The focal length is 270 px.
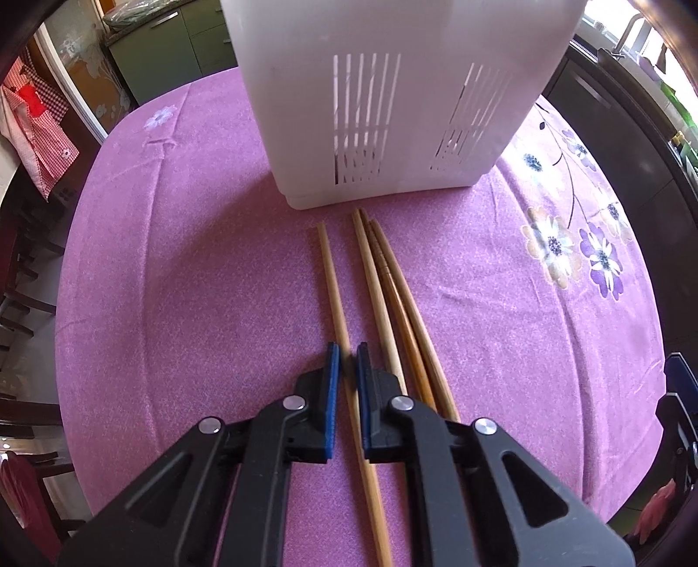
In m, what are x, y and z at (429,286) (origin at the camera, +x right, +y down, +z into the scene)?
(0.045, 0.000, 0.141)

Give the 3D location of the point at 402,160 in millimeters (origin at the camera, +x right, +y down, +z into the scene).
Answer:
(30, -65, 126)

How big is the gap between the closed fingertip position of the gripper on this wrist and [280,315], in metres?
0.039

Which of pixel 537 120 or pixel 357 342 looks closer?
pixel 357 342

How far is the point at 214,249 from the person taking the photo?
0.146 metres

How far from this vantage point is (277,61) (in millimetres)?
61

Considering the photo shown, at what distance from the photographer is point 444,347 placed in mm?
131

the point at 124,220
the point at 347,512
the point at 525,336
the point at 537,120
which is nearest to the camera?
the point at 347,512

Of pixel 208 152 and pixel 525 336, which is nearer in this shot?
pixel 525 336

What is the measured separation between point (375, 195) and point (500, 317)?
0.103 meters

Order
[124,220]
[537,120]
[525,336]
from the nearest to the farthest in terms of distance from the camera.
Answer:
[525,336]
[124,220]
[537,120]

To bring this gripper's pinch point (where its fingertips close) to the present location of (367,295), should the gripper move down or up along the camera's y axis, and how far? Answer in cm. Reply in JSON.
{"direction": "up", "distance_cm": 3.0}

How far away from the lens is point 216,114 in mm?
188

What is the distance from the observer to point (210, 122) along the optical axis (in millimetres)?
184

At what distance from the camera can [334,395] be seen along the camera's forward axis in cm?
8.6

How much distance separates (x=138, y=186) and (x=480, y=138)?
9.84 inches

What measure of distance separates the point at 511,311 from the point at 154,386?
215 mm

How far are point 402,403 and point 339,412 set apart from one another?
5.3 centimetres

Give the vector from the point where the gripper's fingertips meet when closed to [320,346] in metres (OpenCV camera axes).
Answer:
(-0.012, -0.005, 0.000)

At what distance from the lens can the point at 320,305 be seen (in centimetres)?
13.7

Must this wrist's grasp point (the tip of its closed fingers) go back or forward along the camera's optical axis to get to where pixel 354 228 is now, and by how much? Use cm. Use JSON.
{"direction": "forward", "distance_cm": 2.0}

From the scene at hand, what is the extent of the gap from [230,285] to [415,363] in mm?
106

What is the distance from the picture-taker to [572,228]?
0.158m

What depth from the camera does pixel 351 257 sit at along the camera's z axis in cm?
14.5

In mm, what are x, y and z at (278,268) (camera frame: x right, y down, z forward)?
(-36, -10, 143)

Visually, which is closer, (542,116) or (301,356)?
(301,356)

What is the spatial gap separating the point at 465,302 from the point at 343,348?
7.1 centimetres
